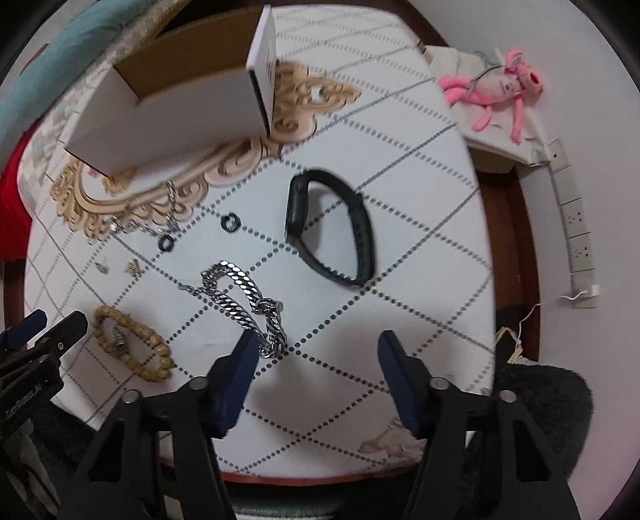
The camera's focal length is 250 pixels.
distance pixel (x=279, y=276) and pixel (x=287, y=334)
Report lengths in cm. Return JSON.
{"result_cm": 3.7}
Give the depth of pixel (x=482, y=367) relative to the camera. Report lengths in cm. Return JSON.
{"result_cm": 14.9}
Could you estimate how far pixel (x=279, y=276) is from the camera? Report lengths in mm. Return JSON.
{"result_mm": 157}
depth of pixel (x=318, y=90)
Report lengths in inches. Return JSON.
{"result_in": 6.9}
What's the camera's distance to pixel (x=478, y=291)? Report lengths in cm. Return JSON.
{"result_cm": 15.5}
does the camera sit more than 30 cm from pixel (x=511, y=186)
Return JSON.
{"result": true}
